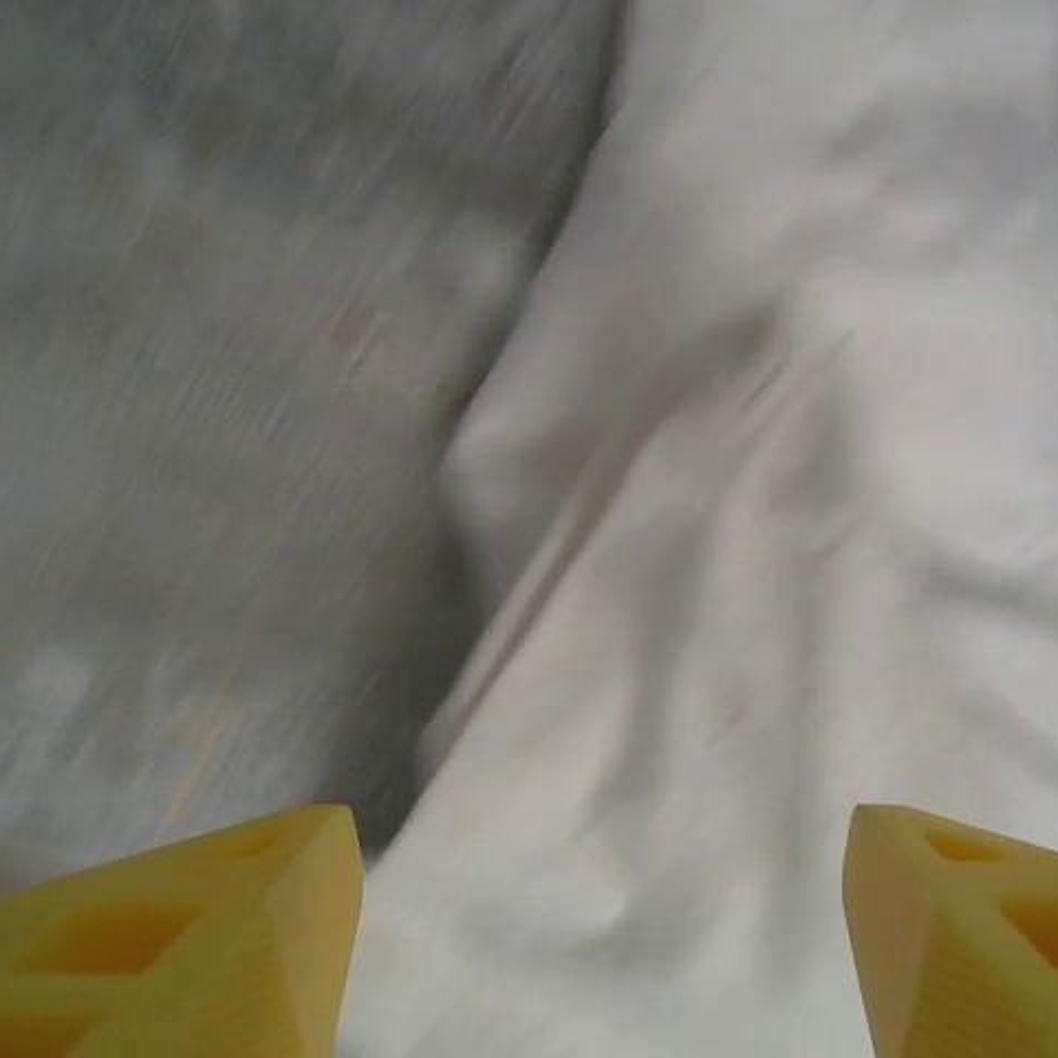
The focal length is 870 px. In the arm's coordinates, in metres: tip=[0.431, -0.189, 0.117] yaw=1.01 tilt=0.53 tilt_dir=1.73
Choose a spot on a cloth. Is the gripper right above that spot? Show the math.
Cloth: pixel (838, 527)
Where the gripper would land: (415, 653)
Error right in the image ≈ 0.106 m
Error up in the image ≈ 0.022 m
Image right, in the arm's axes = (cos(yaw), sin(yaw)) = (cos(1.01), sin(1.01)) = (0.532, 0.847)
Image up, in the arm's axes = (-sin(yaw), cos(yaw)) = (-0.847, 0.532)
Move = error right × image right + error up × image up = 0.106 × (0.532, 0.847) + 0.022 × (-0.847, 0.532) = (0.038, 0.101) m
Goal = tip + move = (0.431, -0.189) + (0.038, 0.101) = (0.469, -0.088) m
Length of the move = √(0.038² + 0.101²) = 0.108 m
Lined up (within 0.02 m)? 0.108 ≥ 0.02, so no
